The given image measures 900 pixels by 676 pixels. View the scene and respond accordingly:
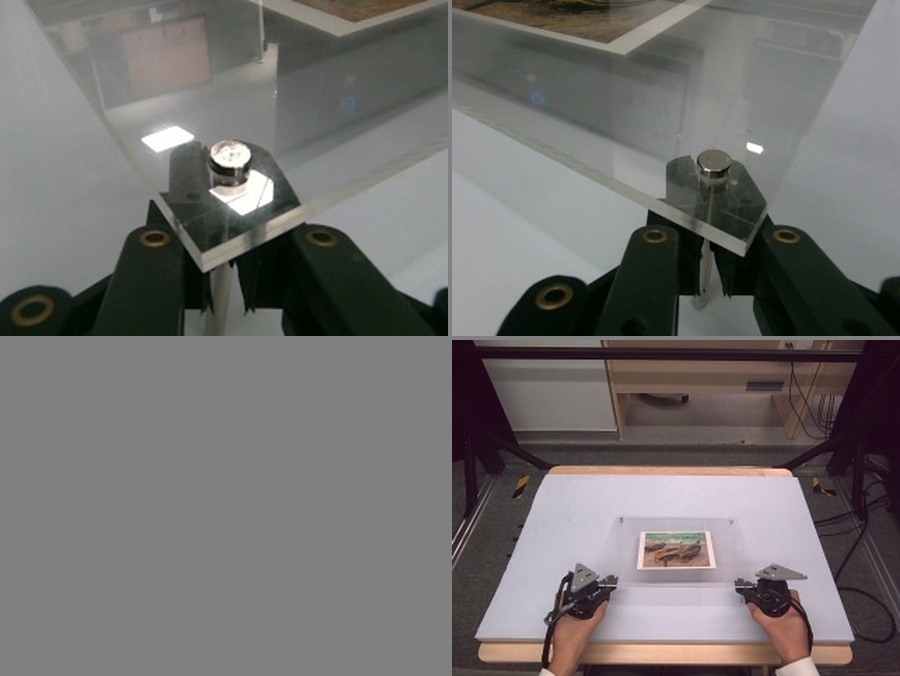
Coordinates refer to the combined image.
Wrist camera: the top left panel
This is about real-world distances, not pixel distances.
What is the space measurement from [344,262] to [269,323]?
0.04m

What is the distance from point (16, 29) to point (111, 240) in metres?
0.13

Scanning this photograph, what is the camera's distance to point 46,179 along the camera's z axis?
0.431 ft

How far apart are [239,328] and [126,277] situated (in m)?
0.05

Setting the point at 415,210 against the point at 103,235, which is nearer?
the point at 103,235

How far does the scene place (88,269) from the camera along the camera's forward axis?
115 millimetres

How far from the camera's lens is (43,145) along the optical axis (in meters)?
0.14

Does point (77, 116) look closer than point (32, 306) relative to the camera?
No

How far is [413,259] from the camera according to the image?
13.9 cm

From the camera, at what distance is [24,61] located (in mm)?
166

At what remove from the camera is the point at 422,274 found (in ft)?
0.45

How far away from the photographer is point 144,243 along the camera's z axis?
0.07m

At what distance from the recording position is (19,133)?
0.463 feet

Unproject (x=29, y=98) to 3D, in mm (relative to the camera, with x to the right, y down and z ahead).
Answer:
(-87, -31, 153)

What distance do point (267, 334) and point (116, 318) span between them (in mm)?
64

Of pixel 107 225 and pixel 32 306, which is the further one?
pixel 107 225

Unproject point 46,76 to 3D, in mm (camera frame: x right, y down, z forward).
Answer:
(-84, -43, 163)
